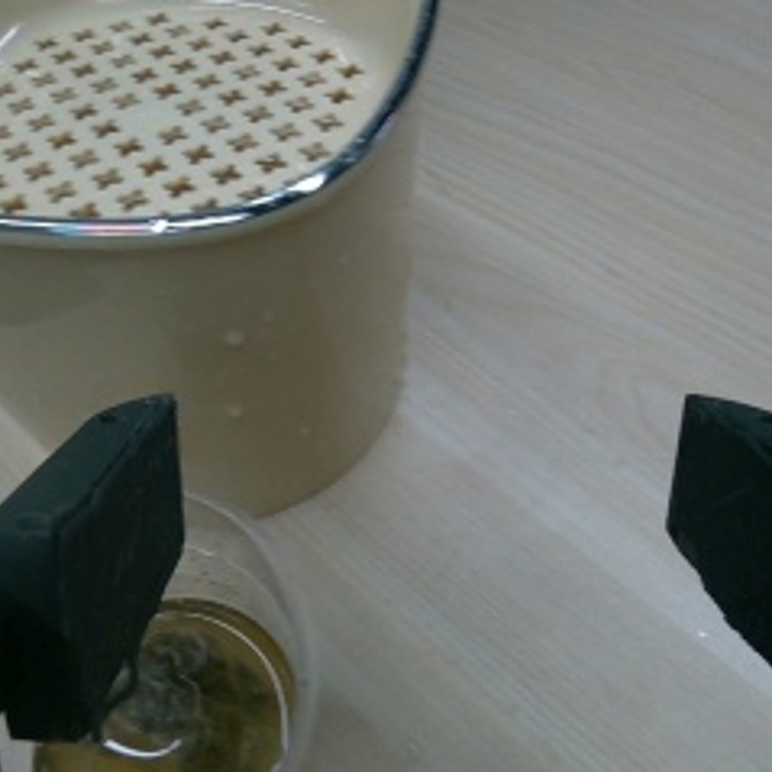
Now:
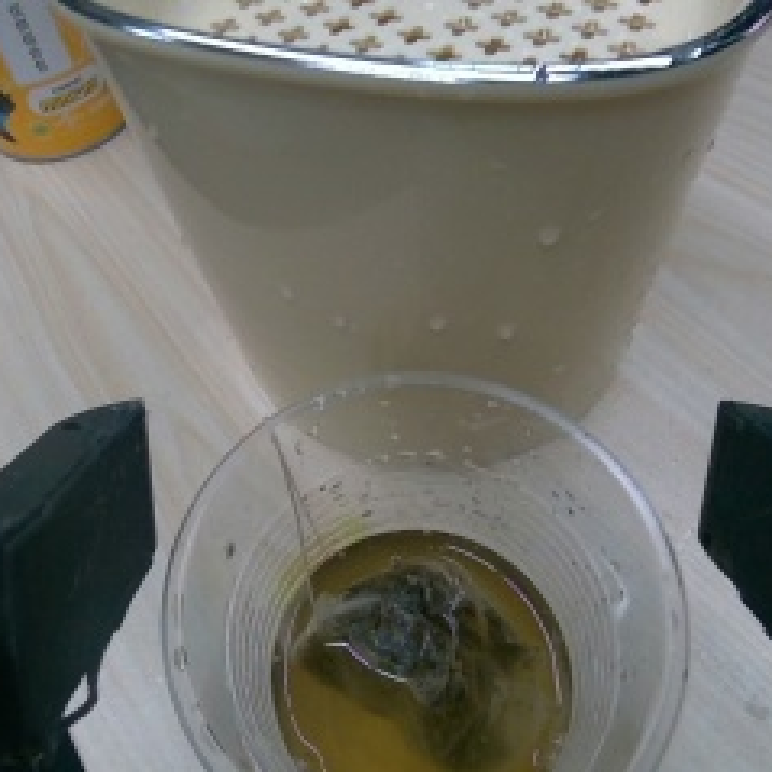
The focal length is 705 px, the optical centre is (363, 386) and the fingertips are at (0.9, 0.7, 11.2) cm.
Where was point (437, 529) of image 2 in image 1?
[187, 597]
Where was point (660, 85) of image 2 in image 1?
[274, 223]
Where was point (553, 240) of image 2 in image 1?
[240, 340]
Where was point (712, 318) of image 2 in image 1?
[478, 350]
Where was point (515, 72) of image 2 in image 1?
[143, 226]
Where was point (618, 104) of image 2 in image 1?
[243, 241]
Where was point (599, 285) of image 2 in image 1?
[310, 364]
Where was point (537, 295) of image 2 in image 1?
[249, 381]
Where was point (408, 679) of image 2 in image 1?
[162, 742]
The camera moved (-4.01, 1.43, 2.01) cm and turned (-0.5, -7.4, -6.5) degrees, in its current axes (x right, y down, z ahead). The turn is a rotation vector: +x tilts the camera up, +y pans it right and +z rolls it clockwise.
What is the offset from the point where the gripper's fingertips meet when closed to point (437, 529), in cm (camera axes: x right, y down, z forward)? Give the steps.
In image 1: (187, 597)
Lens distortion: small
Without the rotation = (187, 597) rotated by (0.5, 7.4, 6.5) degrees = (260, 569)
Disparity in x = 260 − 437 = -177 px
Pixels from centre = 260 − 363 = -103 px
Depth = (focal length × move right − pixels from centre × move ahead) / disparity = (705 × (-4.01) − (-103) × 2.01) / (-177) = (-2827.05 − (-207.03)) / (-177) = -2620.02 / (-177) = 14.8 cm
Right of the camera = (x − centre x) × depth / focal length = (437 − 363) × 14.8 / 705 = 1.6 cm
Down from the camera = (y − centre y) × depth / focal length = (529 − 386) × 14.8 / 705 = 3.0 cm
From the fingertips = (right, down, depth) − fingertips = (1.6, 3.0, 14.8) − (0.9, 0.7, 11.2) = (0.7, 2.3, 3.6) cm
If I closed now, would that point be between the fingertips? no
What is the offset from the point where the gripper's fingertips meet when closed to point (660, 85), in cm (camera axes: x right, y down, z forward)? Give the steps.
In image 1: (274, 223)
Lens distortion: small
Without the rotation = (274, 223) rotated by (0.5, 7.4, 6.5) degrees = (384, 214)
Disparity in x = 384 − 660 = -276 px
Pixels from centre = 384 − 363 = 21 px
Depth = (focal length × move right − pixels from centre × move ahead) / disparity = (705 × (-4.01) − 21 × 2.01) / (-276) = (-2827.05 − 42.21) / (-276) = -2869.26 / (-276) = 10.4 cm
Right of the camera = (x − centre x) × depth / focal length = (660 − 363) × 10.4 / 705 = 4.4 cm
Down from the camera = (y − centre y) × depth / focal length = (85 − 386) × 10.4 / 705 = -4.4 cm
From the fingertips = (right, down, depth) − fingertips = (4.4, -4.4, 10.4) − (0.9, 0.7, 11.2) = (3.5, -5.1, -0.8) cm
If I closed now, would that point be between the fingertips? no
